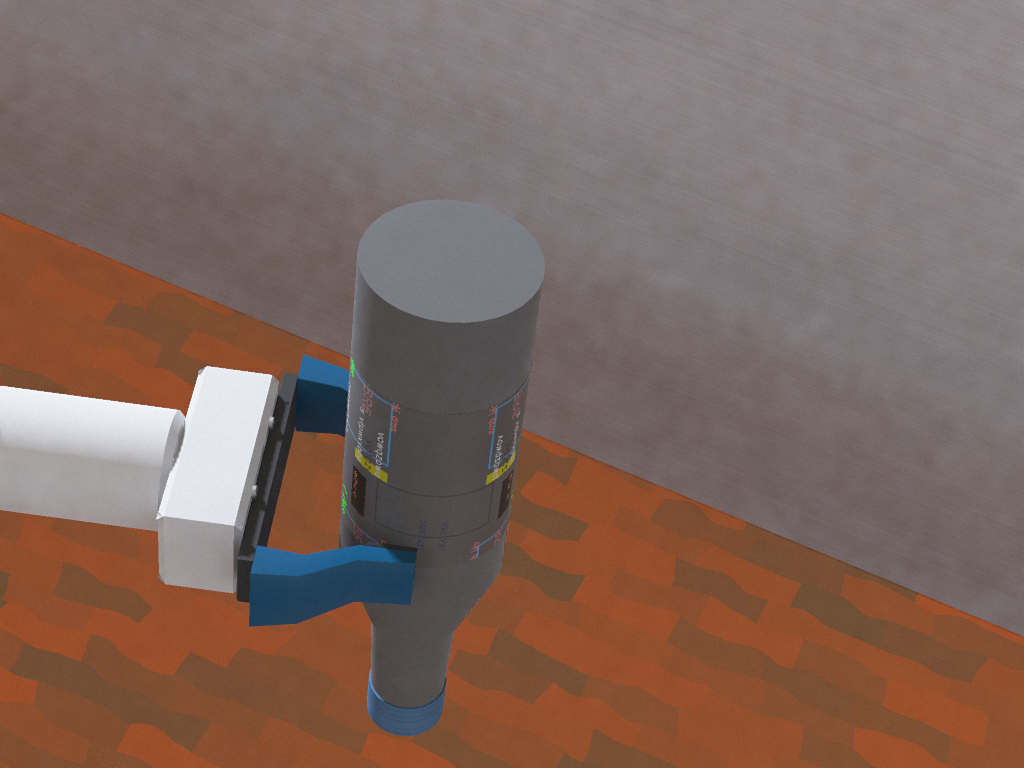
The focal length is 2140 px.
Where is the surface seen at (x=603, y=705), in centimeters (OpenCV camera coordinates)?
(4.4, 15.4, 102.4)

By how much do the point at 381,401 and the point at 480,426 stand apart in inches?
1.31

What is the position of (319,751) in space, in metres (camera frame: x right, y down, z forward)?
(-0.091, 0.173, 1.008)

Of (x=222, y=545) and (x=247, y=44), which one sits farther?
(x=247, y=44)

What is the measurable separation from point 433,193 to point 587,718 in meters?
0.343

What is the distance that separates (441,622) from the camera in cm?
76.7

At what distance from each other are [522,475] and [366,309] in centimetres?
41.6

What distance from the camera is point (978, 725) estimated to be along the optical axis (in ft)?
3.363

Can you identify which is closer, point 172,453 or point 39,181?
point 172,453

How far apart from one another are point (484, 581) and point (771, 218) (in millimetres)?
399

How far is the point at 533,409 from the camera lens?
4.545 ft

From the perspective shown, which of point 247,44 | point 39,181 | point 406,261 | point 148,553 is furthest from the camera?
point 39,181

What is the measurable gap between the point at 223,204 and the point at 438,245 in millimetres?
673

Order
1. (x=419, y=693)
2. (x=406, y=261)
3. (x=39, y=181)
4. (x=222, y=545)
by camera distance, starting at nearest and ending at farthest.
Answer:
(x=406, y=261), (x=222, y=545), (x=419, y=693), (x=39, y=181)

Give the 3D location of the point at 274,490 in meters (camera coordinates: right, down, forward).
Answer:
(-0.084, 0.038, 0.752)

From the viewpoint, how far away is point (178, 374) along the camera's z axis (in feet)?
3.617

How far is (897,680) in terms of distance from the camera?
40.74 inches

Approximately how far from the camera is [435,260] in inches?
26.72

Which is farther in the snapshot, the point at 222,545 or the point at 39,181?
the point at 39,181

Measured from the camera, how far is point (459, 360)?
0.670m

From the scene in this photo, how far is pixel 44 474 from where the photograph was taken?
738 millimetres

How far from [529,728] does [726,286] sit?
0.286 m

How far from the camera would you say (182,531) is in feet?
2.377
